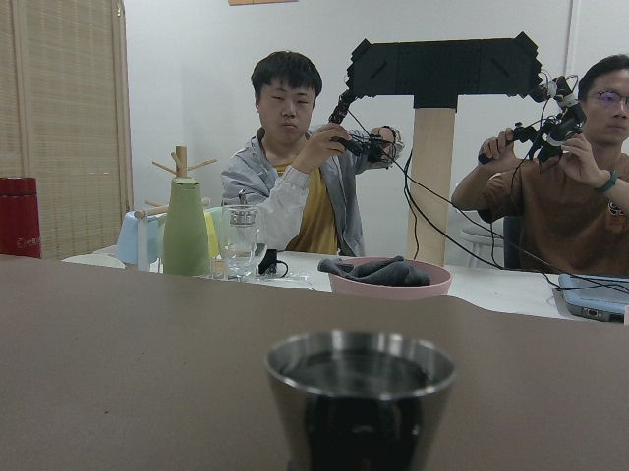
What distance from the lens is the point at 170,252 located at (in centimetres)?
69.7

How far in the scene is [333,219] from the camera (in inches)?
59.10

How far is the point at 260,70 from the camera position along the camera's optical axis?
1.278 m

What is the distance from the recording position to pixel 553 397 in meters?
0.336

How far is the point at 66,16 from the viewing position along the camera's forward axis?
5.293 ft

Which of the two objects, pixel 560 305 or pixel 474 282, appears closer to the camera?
pixel 560 305

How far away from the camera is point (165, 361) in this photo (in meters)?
0.378

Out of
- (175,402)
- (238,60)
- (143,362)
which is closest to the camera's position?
(175,402)

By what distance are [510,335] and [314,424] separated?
0.302 metres

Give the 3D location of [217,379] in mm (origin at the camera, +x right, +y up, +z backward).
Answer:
(-75, -108, -350)

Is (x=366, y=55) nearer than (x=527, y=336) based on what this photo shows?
No

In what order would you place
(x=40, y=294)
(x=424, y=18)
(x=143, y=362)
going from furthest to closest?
(x=424, y=18), (x=40, y=294), (x=143, y=362)

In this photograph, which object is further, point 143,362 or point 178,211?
point 178,211

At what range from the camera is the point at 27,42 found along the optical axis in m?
1.491

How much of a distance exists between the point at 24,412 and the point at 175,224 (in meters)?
0.413

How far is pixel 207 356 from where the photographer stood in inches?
15.29

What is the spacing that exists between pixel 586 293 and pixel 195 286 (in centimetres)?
72.9

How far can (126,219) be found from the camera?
0.803 metres

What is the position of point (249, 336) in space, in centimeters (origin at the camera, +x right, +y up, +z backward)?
(-6.3, -9.3, -43.4)

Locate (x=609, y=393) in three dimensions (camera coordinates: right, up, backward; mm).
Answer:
(222, -118, -343)

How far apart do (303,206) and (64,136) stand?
100.0cm

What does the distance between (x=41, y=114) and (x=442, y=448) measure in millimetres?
1727

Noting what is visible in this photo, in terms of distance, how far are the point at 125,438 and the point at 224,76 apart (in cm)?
247.9
